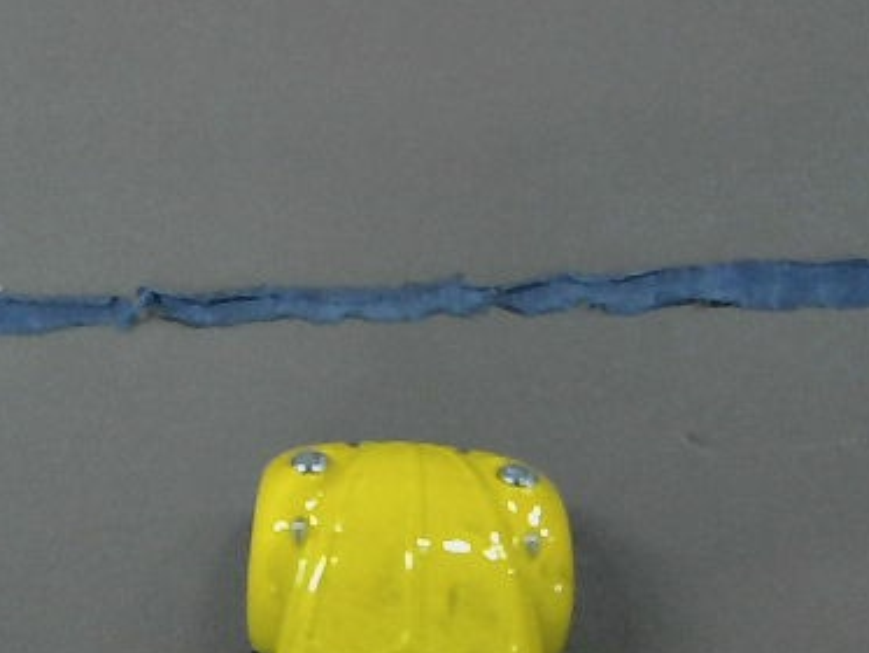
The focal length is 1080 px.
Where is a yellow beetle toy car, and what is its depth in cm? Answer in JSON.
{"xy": [411, 565], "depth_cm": 14.2}
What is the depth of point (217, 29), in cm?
22.5
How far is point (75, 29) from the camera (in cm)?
22.6
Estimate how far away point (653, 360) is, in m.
0.198
